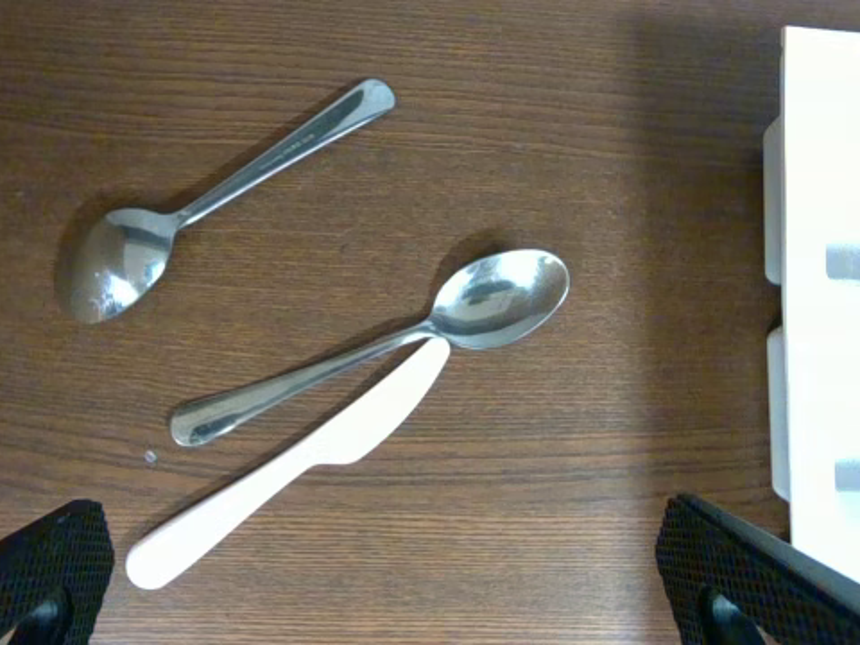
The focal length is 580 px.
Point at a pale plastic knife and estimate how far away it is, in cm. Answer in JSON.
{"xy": [341, 441], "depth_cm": 27.0}
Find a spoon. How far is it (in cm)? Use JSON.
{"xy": [500, 296], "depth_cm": 27.8}
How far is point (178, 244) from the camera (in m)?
0.28
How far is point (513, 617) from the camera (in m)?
0.27
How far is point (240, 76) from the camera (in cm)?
28.9
